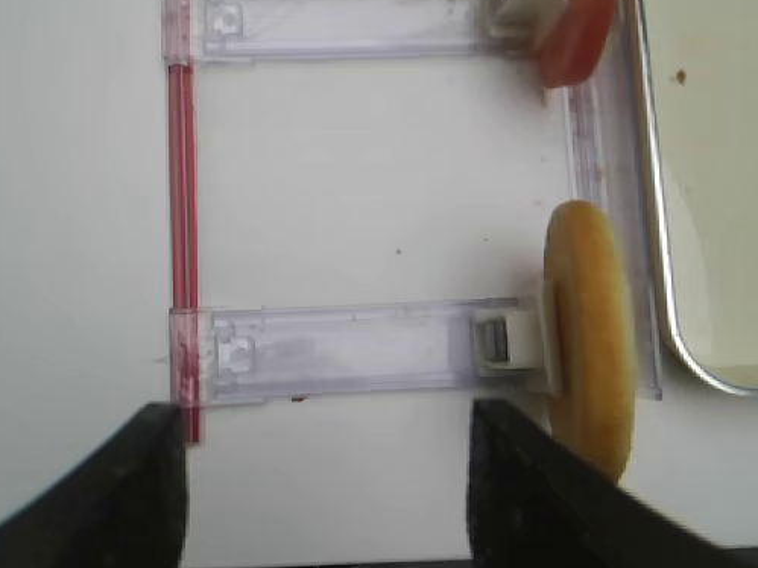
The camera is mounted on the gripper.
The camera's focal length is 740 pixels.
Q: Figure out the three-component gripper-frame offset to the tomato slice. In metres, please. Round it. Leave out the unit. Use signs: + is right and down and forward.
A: [+0.09, -0.05, +0.18]
